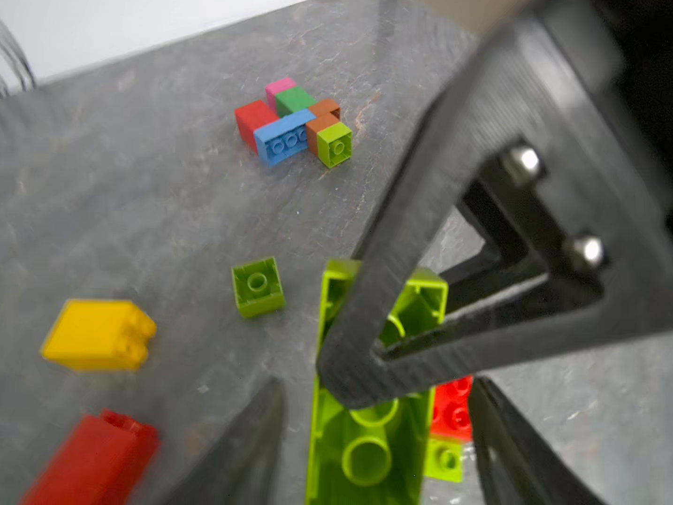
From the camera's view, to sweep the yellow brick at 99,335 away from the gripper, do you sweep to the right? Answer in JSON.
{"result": "no"}

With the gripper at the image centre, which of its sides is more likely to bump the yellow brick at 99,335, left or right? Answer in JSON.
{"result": "left"}

